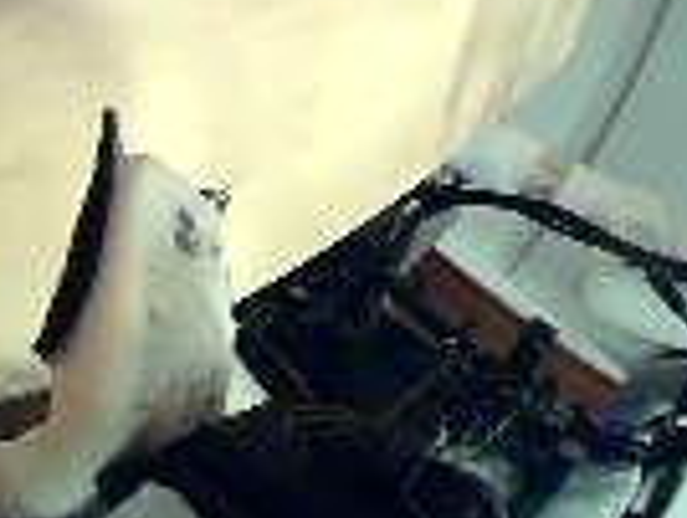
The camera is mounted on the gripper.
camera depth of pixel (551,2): 14.6 inches
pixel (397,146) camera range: 11.8 inches
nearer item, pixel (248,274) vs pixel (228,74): pixel (228,74)
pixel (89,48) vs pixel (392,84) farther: pixel (392,84)
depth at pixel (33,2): 2.8 inches
